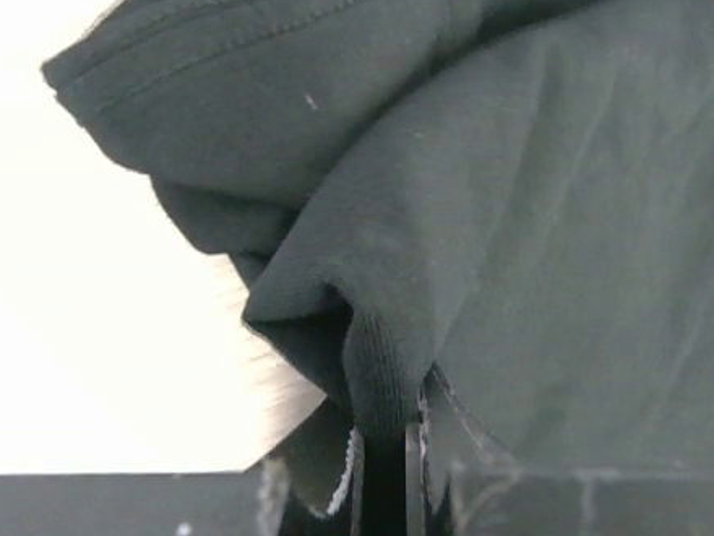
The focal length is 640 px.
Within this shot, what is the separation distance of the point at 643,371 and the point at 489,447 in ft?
0.56

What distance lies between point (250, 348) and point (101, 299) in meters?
0.05

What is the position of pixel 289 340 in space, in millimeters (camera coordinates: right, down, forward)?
(-12, 13, 119)

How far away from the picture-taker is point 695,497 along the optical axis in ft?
0.10

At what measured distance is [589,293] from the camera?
0.20 metres

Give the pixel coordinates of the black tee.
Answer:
(568,215)

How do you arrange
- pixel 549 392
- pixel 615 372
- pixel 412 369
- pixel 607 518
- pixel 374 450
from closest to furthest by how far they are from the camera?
pixel 607 518 → pixel 374 450 → pixel 412 369 → pixel 549 392 → pixel 615 372

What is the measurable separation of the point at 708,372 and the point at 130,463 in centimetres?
22.8

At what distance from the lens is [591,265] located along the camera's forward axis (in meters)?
0.20

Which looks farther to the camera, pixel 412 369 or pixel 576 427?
pixel 576 427

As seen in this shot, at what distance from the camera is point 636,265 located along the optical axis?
21.6 cm

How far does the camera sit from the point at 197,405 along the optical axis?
9.24 inches

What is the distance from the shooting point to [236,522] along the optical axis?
0.105ft

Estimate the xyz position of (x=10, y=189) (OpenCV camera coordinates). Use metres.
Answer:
(-0.109, -0.025, 0.209)

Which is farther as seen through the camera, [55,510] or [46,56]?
[46,56]

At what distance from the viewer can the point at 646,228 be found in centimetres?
21.4

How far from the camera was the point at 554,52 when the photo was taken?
16.7 cm

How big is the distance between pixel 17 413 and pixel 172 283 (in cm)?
7.0
